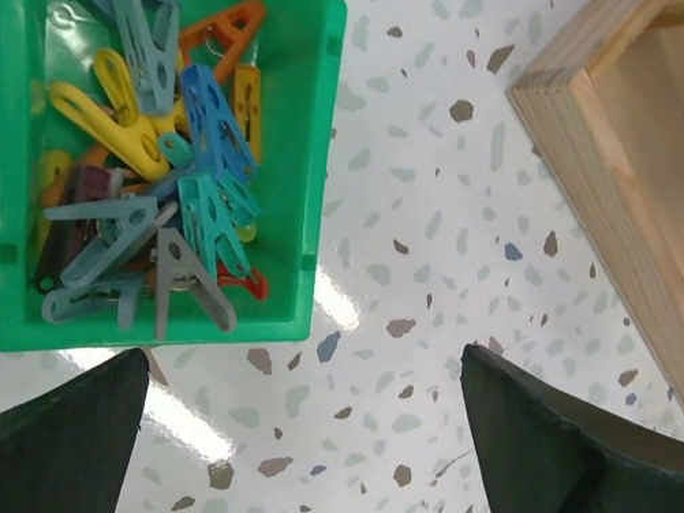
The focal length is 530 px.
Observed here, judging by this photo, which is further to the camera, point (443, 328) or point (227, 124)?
point (443, 328)

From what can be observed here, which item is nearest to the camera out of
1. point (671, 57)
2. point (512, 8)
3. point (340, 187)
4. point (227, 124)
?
point (227, 124)

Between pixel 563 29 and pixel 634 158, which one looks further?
pixel 634 158

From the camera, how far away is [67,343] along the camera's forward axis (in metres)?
0.188

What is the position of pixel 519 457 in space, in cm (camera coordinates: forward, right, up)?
(10.5, 3.5, -4.0)

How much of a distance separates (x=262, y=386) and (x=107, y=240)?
148 mm

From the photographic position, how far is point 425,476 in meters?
0.389

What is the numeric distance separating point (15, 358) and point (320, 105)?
0.622 feet

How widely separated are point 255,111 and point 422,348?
7.70 inches

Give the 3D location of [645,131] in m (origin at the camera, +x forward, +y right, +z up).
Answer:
(0.419, 0.238, 0.098)

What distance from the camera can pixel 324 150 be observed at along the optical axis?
0.725ft

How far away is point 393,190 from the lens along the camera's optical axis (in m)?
0.332

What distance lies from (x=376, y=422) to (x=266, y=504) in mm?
88

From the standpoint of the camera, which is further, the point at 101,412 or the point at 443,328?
the point at 443,328

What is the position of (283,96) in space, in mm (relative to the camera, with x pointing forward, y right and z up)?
(243, -27, 73)

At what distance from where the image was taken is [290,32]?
0.788ft

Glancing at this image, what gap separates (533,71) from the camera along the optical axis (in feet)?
1.143

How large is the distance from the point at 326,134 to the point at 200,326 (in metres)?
0.093

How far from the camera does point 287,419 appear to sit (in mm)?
328

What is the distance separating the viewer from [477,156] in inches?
14.03

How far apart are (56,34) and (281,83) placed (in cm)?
10.1

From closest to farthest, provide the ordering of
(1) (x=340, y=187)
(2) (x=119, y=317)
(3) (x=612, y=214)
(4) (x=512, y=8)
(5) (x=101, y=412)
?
(5) (x=101, y=412)
(2) (x=119, y=317)
(1) (x=340, y=187)
(4) (x=512, y=8)
(3) (x=612, y=214)

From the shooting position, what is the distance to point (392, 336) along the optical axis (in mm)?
352
